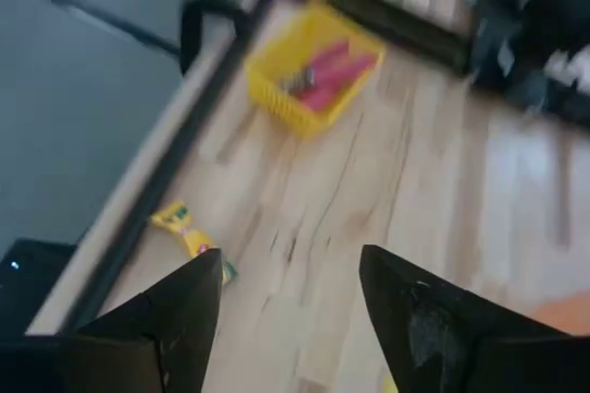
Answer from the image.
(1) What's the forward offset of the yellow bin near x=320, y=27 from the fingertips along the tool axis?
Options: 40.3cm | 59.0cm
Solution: 40.3cm
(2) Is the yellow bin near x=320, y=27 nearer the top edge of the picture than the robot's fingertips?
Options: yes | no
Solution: yes
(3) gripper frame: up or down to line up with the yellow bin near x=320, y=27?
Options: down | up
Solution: up
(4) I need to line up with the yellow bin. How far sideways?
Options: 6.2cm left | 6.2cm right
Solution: 6.2cm right
